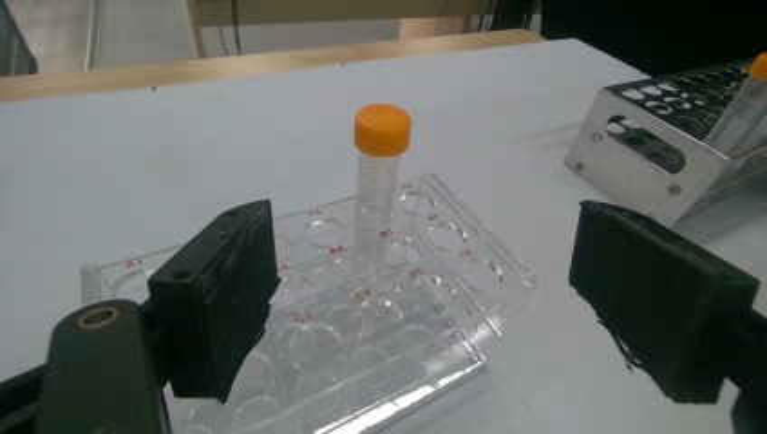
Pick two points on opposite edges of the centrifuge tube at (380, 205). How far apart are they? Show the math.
True size ≈ 6.6 cm
Edge pixels: (380, 272), (382, 105)
Size in pixels = √((382 - 380)² + (272 - 105)²) = 167 px
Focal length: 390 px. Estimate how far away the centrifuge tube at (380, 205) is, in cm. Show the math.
Distance from the camera = focal length × true size / size in pixels = 390 × 6.6 / 167 = 15.4 cm
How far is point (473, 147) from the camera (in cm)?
36.0
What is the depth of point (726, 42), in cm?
91.7
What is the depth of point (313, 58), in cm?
50.7
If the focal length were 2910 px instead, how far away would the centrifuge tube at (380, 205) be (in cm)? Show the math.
Distance from the camera = focal length × true size / size in pixels = 2910 × 6.6 / 167 = 115.0 cm
